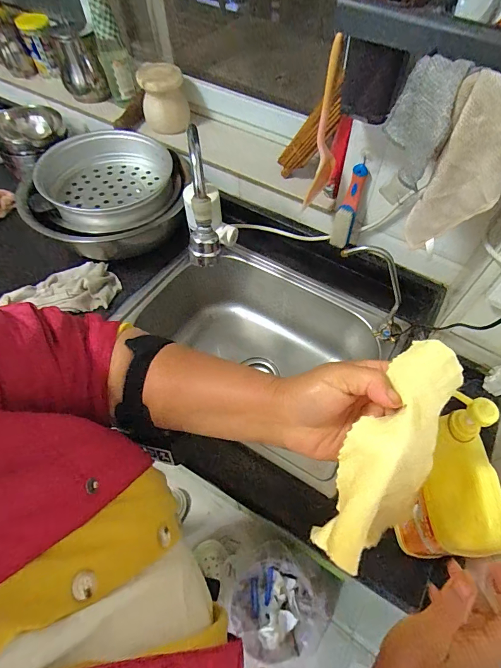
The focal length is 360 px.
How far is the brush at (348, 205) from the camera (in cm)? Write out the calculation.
Edges: (361, 162), (336, 247)
Physical span parallel to the image plane ≈ 16.9 cm
Span in pixels = √((361 - 336)² + (247 - 162)²) = 89 px
Distance = focal length × physical span / span in pixels = 360 × 16.9 / 89 = 68.4 cm
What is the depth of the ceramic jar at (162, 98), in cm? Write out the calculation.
Edges: (156, 62), (172, 135)
Physical span parallel to the image plane ≈ 17.0 cm
Span in pixels = √((172 - 156)² + (135 - 62)²) = 75 px
Distance = focal length × physical span / span in pixels = 360 × 17.0 / 75 = 81.6 cm
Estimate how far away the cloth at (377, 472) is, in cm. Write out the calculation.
Edges: (439, 340), (338, 567)
Physical span parallel to the image plane ≈ 20.0 cm
Span in pixels = √((439 - 338)² + (567 - 340)²) = 248 px
Distance = focal length × physical span / span in pixels = 360 × 20.0 / 248 = 29.0 cm
